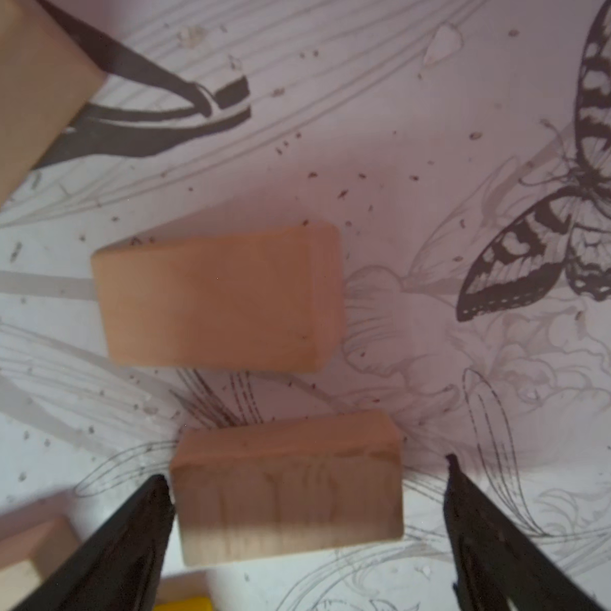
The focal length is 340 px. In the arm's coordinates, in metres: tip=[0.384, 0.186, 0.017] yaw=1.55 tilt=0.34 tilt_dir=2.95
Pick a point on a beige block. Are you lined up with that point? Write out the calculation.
Beige block: at (289, 487)
Going straight down, the gripper lands at: (308, 495)
Error right in the picture: about -0.006 m
Error up in the picture: about 0.005 m
Picture right, in the arm's axes = (cos(yaw), sin(yaw)) = (cos(1.55), sin(1.55)) = (0.021, 1.000)
Picture up, in the arm's axes = (-sin(yaw), cos(yaw)) = (-1.000, 0.021)
Move = error right * picture right + error up * picture up = -0.006 * (0.021, 1.000) + 0.005 * (-1.000, 0.021) = (-0.005, -0.006) m
Target = tip + move = (0.384, 0.186) + (-0.005, -0.006) = (0.379, 0.180) m
Length of the move = sqrt((-0.005)^2 + (-0.006)^2) = 0.008 m
Lined up (within 0.02 m)? 0.008 < 0.02, so yes
